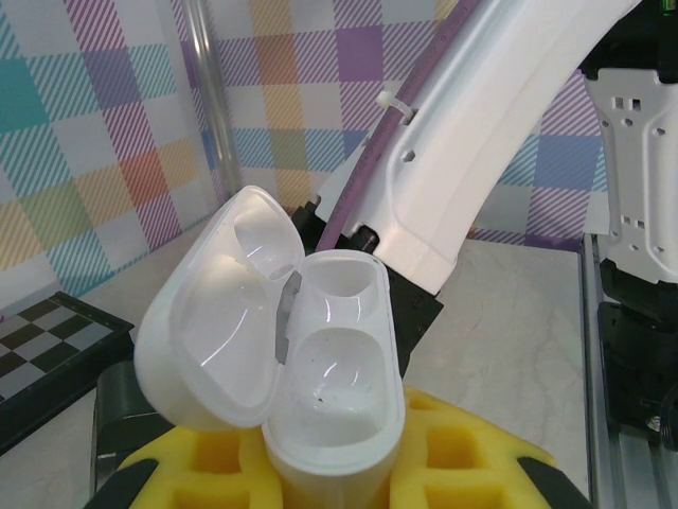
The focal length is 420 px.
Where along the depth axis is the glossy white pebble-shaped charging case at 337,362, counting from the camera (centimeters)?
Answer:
7.1
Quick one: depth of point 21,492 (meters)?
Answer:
0.372
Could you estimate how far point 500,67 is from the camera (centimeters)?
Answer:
16.4
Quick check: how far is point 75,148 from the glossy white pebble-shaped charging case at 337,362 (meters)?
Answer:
0.744
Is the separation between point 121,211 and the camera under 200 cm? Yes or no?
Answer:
yes
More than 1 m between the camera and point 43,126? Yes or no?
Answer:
no
